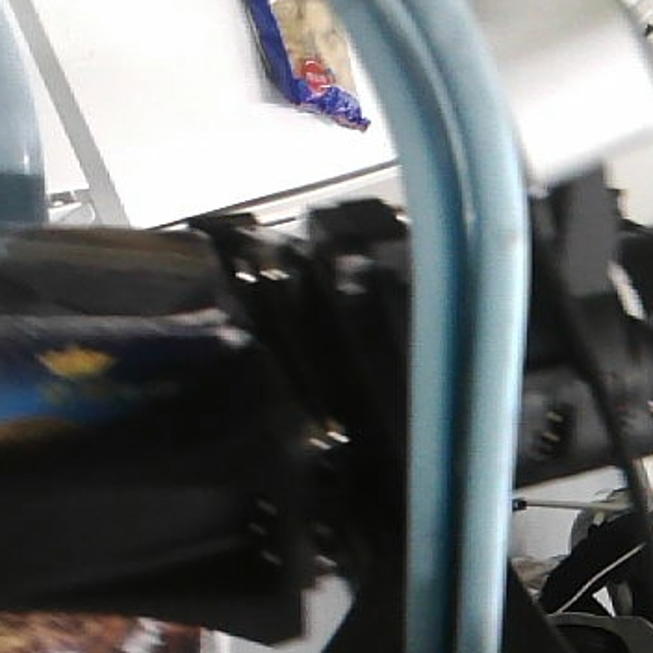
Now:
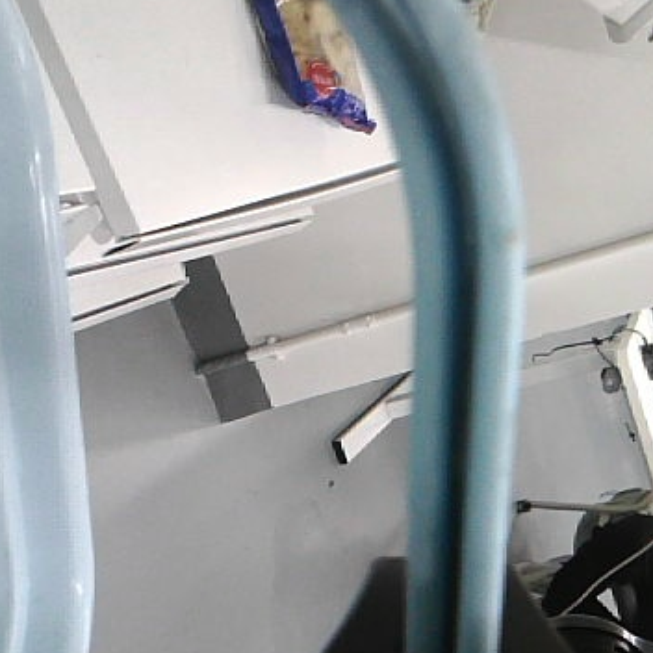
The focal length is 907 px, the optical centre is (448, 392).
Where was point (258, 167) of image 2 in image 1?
[252, 166]
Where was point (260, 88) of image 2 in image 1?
[253, 86]
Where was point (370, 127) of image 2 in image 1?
[364, 125]
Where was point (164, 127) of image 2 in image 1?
[156, 125]
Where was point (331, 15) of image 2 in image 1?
[326, 14]
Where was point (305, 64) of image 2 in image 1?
[298, 62]
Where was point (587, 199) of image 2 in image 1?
hidden
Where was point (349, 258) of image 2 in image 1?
hidden
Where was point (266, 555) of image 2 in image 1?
hidden
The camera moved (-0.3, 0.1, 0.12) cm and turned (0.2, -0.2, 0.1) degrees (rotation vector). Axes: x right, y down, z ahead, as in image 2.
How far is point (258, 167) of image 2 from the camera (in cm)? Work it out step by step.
Same point in image 1: (252, 166)
Lens distortion: small
With the camera's turn undone = (252, 166) rotated by (-0.2, 0.2, -0.1) degrees = (255, 170)
Disparity in x = 255 - 258 = -3 px, too small to triangulate
Depth ~ 66.0 cm
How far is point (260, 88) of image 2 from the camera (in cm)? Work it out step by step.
Same point in image 1: (253, 86)
Lens distortion: small
With the camera's turn undone = (253, 86) rotated by (-0.2, 0.2, -0.1) degrees = (256, 90)
Disparity in x = 256 - 260 = -4 px, too small to triangulate
Depth ~ 69.3 cm
